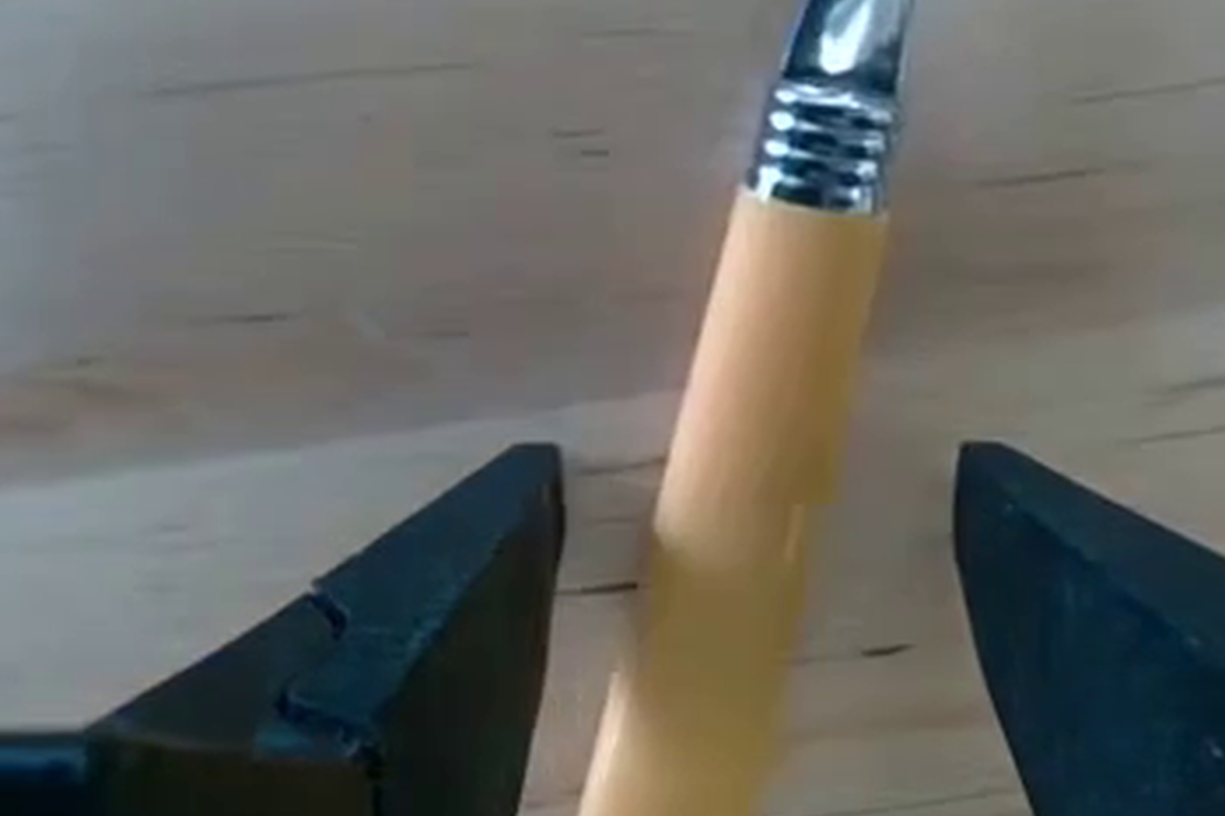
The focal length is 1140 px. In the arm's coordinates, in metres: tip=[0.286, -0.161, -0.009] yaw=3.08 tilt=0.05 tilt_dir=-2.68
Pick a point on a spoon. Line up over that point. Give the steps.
Spoon: pixel (687, 733)
Where the gripper would land: (766, 491)
Gap right in the image ≈ -0.008 m
Gap up in the image ≈ -0.024 m
Image right, in the arm's axes = (cos(yaw), sin(yaw)) = (cos(3.08), sin(3.08)) = (-0.998, 0.062)
Image up, in the arm's axes = (-sin(yaw), cos(yaw)) = (-0.062, -0.998)
Move = gap right × image right + gap up × image up = -0.008 × (-0.998, 0.062) + (-0.024) × (-0.062, -0.998) = (0.009, 0.023) m
Target = tip + move = (0.286, -0.161) + (0.009, 0.023) = (0.295, -0.138) m
Distance to move = √(0.009² + 0.023²) = 0.025 m
Lined up before moving (within 0.02 m)? 0.025 ≥ 0.02, so no
